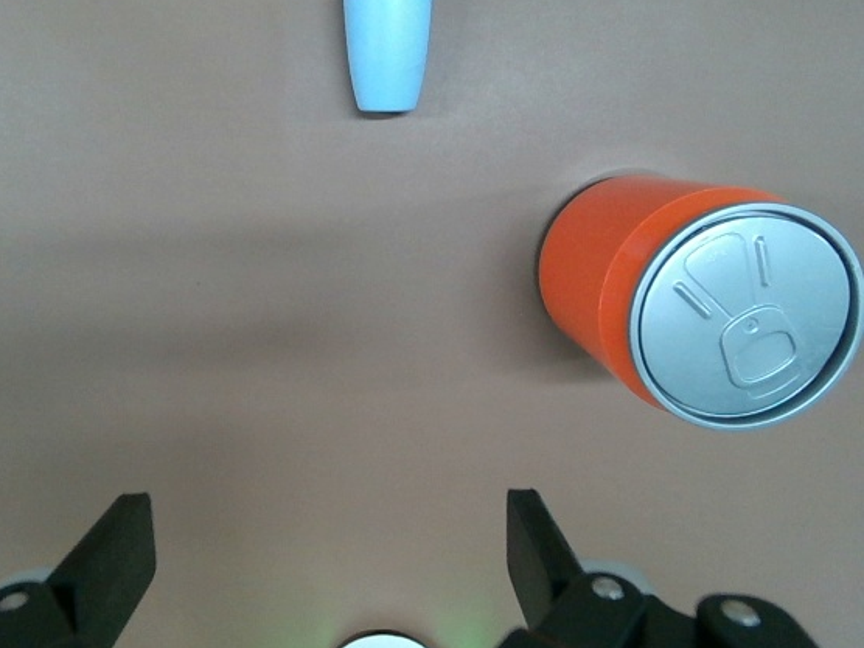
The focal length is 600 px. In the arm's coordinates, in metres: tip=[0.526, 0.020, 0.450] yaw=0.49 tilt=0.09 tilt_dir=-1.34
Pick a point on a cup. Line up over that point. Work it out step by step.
Cup: at (386, 10)
Spot straight below the gripper: (365, 247)
Gap right in the picture ≈ 0.023 m
Gap up in the picture ≈ 0.210 m
Picture right, in the arm's axes = (cos(yaw), sin(yaw)) = (cos(0.49), sin(0.49)) = (0.882, 0.471)
Picture up, in the arm's axes = (-sin(yaw), cos(yaw)) = (-0.471, 0.882)
Move = gap right × picture right + gap up × picture up = 0.023 × (0.882, 0.471) + 0.210 × (-0.471, 0.882) = (-0.079, 0.196) m
New position = tip + move = (0.526, 0.020) + (-0.079, 0.196) = (0.447, 0.216) m
Distance to move = √((-0.079)² + 0.196²) = 0.211 m
Lined up already (within 0.02 m)? 0.211 ≥ 0.02, so no
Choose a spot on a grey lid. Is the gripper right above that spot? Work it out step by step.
Grey lid: at (745, 320)
Spot straight below the gripper: (365, 247)
Gap right in the picture ≈ 0.266 m
Gap up in the picture ≈ -0.024 m
Picture right, in the arm's axes = (cos(yaw), sin(yaw)) = (cos(0.49), sin(0.49)) = (0.882, 0.471)
Picture up, in the arm's axes = (-sin(yaw), cos(yaw)) = (-0.471, 0.882)
Move = gap right × picture right + gap up × picture up = 0.266 × (0.882, 0.471) + (-0.024) × (-0.471, 0.882) = (0.246, 0.104) m
New position = tip + move = (0.526, 0.020) + (0.246, 0.104) = (0.772, 0.124) m
Distance to move = √(0.246² + 0.104²) = 0.267 m
Lined up (within 0.02 m)? 0.267 ≥ 0.02, so no
